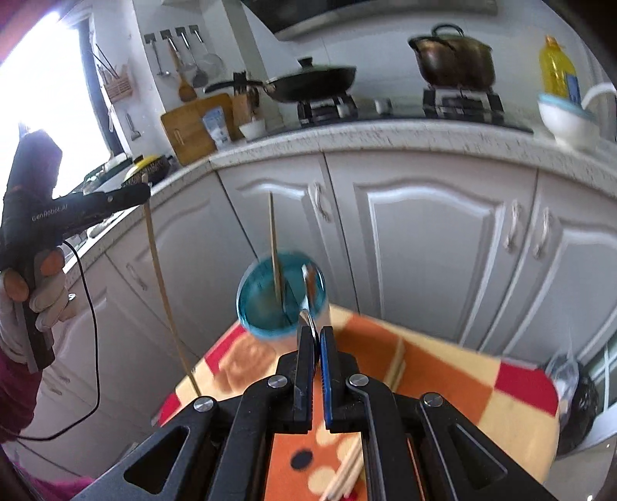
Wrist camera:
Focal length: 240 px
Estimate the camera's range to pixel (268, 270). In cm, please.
34
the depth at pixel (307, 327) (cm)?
12
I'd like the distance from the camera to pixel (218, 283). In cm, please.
86
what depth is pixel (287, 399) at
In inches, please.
3
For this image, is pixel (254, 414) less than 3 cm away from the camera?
Nope
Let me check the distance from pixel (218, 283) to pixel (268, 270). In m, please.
0.60
